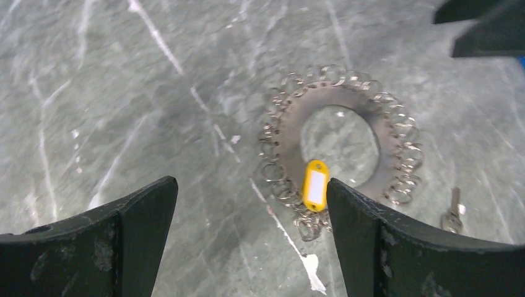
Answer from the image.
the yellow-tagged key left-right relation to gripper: right
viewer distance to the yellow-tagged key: 0.242 m
